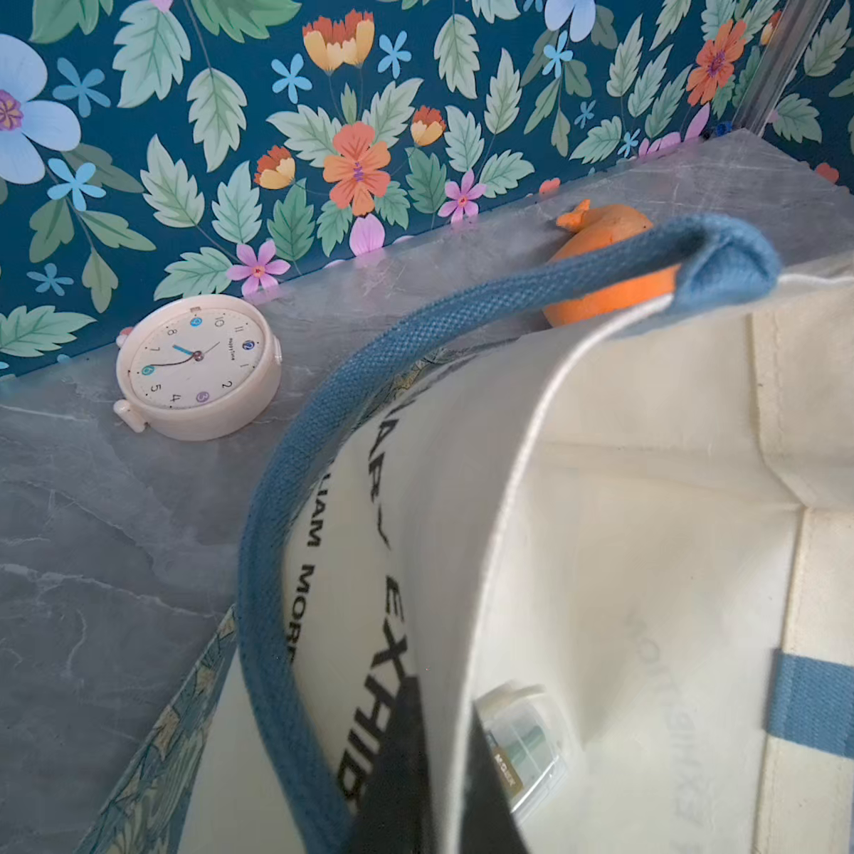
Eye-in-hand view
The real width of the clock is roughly thirteen centimetres.
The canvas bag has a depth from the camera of twenty-four centimetres.
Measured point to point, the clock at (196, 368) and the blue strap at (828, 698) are forty-five centimetres apart.
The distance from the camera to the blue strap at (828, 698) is twenty-two centimetres.
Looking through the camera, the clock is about forty centimetres away.
